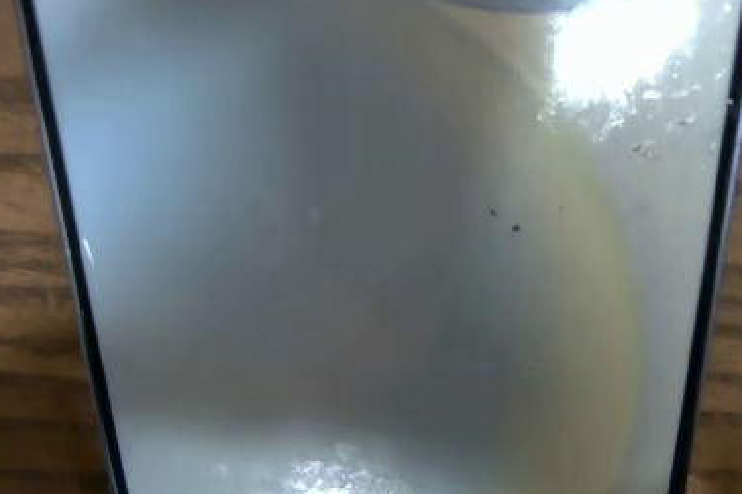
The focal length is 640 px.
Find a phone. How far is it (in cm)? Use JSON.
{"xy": [393, 179], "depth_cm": 7.5}
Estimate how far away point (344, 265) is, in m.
0.078
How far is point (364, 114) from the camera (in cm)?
7.2
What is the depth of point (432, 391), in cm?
8.4
